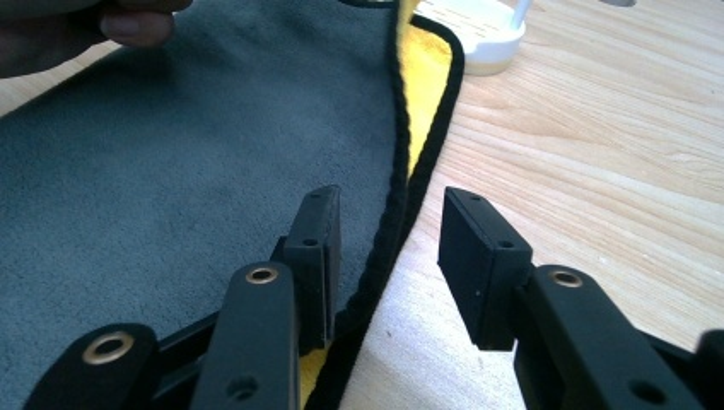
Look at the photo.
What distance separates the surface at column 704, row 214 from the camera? About 0.195 meters.
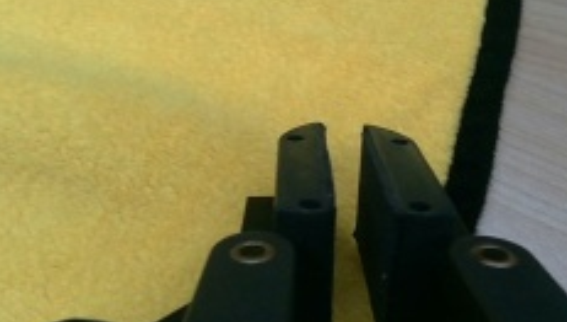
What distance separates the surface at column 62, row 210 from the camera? About 0.126 meters.
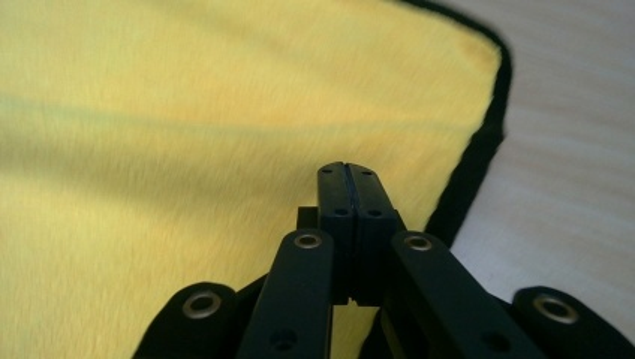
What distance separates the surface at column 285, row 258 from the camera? About 0.068 meters.
